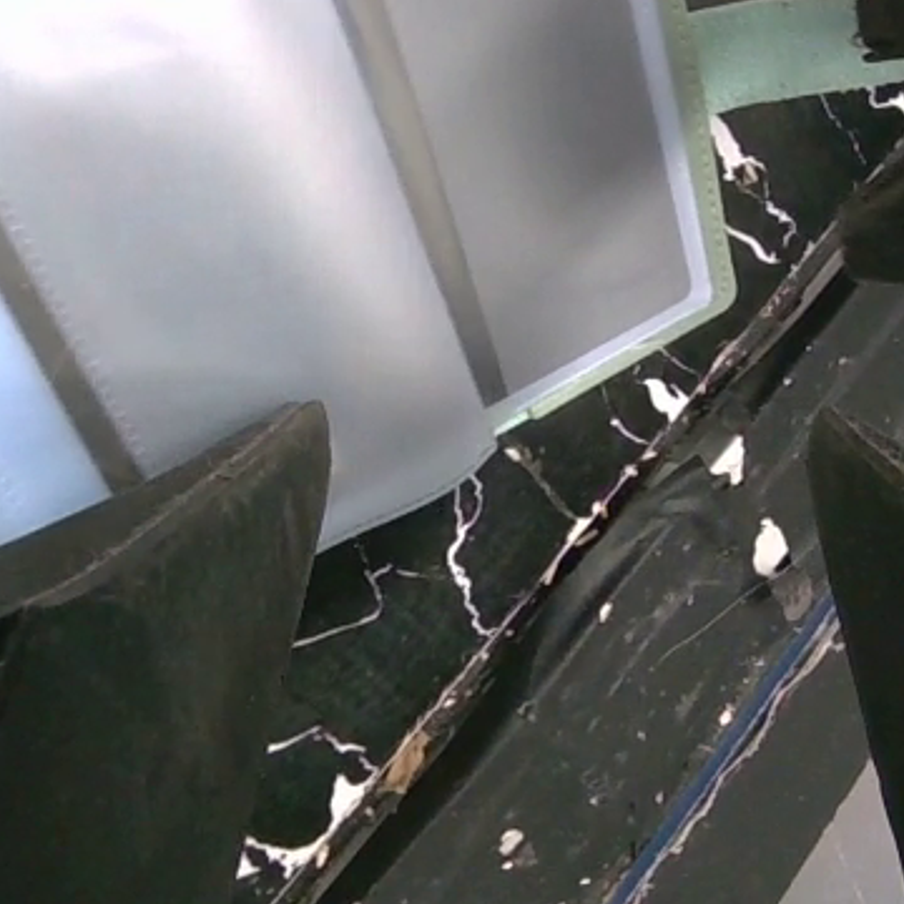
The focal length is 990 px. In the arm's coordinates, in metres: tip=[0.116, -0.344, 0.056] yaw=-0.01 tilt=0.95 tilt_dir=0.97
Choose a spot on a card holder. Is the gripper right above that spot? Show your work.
Card holder: at (272, 179)
Where the gripper would land: (464, 397)
Gap right in the picture ≈ -0.033 m
Gap up in the picture ≈ 0.038 m
Picture right, in the arm's axes = (cos(yaw), sin(yaw)) = (cos(-0.01), sin(-0.01)) = (1.000, -0.010)
Picture up, in the arm's axes = (-sin(yaw), cos(yaw)) = (0.010, 1.000)
Move = gap right · picture right + gap up · picture up = -0.033 · (1.000, -0.010) + 0.038 · (0.010, 1.000) = (-0.033, 0.038) m
Target = tip + move = (0.116, -0.344) + (-0.033, 0.038) = (0.083, -0.306) m
Length of the move = √((-0.033)² + 0.038²) = 0.050 m
Lined up (within 0.02 m)? 0.050 ≥ 0.02, so no
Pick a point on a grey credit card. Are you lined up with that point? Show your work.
Grey credit card: at (511, 129)
Where the gripper would land: (464, 397)
Gap right in the picture ≈ 0.010 m
Gap up in the picture ≈ 0.047 m
Picture right, in the arm's axes = (cos(yaw), sin(yaw)) = (cos(-0.01), sin(-0.01)) = (1.000, -0.010)
Picture up, in the arm's axes = (-sin(yaw), cos(yaw)) = (0.010, 1.000)
Move = gap right · picture right + gap up · picture up = 0.010 · (1.000, -0.010) + 0.047 · (0.010, 1.000) = (0.010, 0.047) m
Target = tip + move = (0.116, -0.344) + (0.010, 0.047) = (0.126, -0.297) m
Length of the move = √(0.010² + 0.047²) = 0.048 m
Lined up (within 0.02 m)? 0.048 ≥ 0.02, so no
